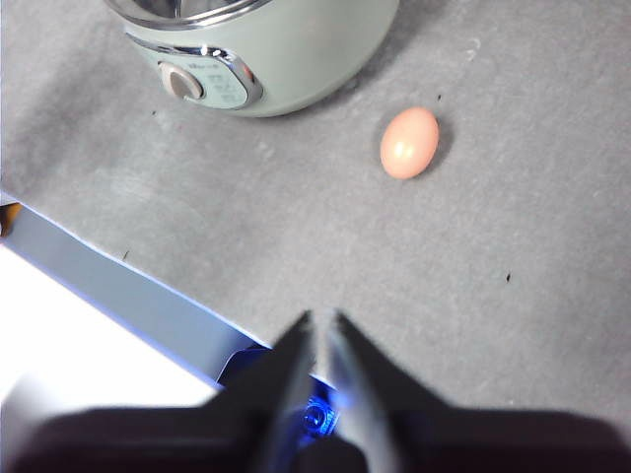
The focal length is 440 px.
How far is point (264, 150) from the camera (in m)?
0.43
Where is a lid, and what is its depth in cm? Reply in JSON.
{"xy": [145, 17], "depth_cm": 33.2}
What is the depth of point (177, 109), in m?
0.48
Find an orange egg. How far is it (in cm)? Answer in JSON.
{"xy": [410, 137], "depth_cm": 34.4}
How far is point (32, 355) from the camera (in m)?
0.43
